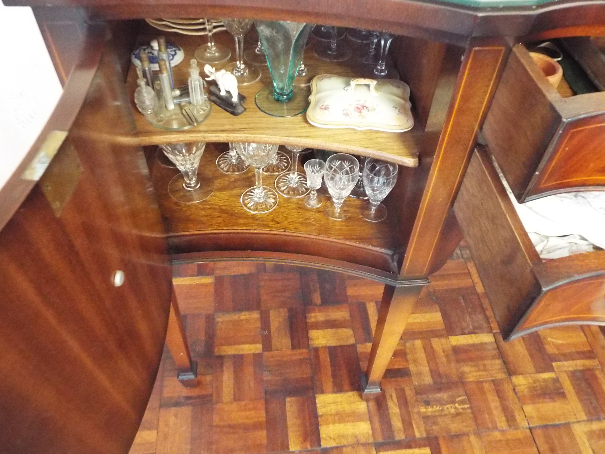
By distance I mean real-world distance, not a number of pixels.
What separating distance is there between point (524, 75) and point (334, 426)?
0.83m

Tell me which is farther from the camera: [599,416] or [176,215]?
[599,416]

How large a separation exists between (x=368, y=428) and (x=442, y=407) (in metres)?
0.17

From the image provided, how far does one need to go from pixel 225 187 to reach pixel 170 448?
56 cm

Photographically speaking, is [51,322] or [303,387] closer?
[51,322]

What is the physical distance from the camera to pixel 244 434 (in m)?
1.05

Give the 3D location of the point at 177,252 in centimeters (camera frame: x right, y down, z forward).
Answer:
(-20, 4, 80)

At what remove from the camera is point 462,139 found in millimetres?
566

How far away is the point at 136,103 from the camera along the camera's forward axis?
2.16 ft

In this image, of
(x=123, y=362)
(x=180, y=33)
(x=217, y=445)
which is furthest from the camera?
(x=217, y=445)

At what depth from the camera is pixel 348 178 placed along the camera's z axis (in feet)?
2.57

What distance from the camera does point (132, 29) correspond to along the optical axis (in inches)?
28.2

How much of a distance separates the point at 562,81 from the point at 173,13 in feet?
1.48

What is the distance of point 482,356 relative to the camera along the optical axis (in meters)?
1.18

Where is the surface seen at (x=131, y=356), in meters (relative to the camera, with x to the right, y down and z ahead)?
(-0.18, 0.14, 0.54)

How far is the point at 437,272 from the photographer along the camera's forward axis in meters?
1.32

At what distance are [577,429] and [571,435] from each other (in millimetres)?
22

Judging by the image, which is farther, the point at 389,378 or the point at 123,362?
the point at 389,378

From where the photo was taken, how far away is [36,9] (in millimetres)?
507

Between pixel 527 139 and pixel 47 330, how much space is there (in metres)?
0.43

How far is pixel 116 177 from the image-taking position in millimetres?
480

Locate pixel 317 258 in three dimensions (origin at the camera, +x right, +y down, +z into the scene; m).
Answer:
(0.02, 0.05, 0.82)

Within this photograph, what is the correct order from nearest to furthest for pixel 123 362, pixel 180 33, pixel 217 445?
1. pixel 123 362
2. pixel 180 33
3. pixel 217 445
